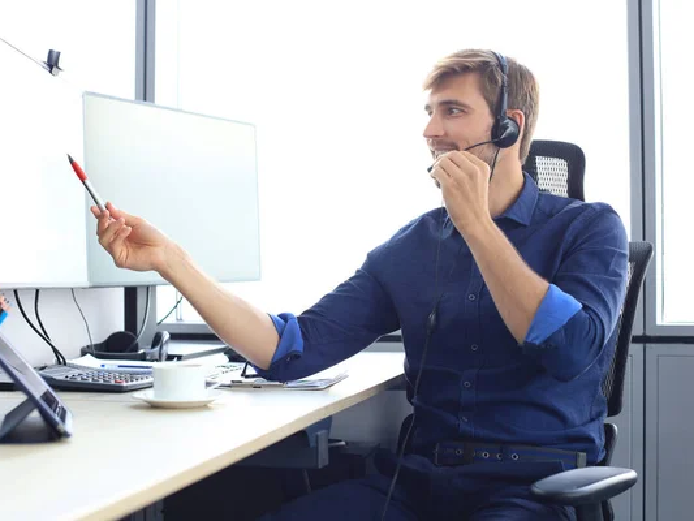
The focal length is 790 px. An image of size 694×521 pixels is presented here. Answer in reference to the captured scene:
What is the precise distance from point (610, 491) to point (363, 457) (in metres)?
1.02

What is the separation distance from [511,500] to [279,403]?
0.39 metres

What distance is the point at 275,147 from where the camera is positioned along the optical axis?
254 centimetres

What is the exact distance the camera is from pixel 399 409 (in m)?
2.27

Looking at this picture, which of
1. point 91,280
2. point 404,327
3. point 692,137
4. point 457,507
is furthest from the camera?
point 692,137

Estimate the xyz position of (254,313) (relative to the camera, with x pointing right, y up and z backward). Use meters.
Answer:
(-0.17, -0.10, -1.44)

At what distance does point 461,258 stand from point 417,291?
103 millimetres

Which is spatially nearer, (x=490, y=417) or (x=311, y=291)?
(x=490, y=417)

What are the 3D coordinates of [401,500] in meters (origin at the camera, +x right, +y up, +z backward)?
(0.09, -0.40, -1.31)

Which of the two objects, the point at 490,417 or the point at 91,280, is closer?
the point at 490,417

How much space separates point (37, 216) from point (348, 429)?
3.64 ft

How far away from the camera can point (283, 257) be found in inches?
99.7

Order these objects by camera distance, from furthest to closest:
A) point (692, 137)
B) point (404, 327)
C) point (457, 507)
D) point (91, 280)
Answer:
point (692, 137)
point (91, 280)
point (404, 327)
point (457, 507)

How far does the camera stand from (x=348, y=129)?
97.6 inches

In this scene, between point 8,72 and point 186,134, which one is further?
point 186,134

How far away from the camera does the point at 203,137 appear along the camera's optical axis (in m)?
2.00

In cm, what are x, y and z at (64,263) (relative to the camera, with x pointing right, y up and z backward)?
(-60, -1, -168)

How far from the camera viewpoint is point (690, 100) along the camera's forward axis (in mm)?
2211

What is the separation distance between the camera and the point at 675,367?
83.7 inches

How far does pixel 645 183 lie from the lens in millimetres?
2207

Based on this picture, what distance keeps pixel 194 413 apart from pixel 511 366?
55 cm

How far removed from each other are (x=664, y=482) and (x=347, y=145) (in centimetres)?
133

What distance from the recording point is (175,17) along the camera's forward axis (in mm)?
2642
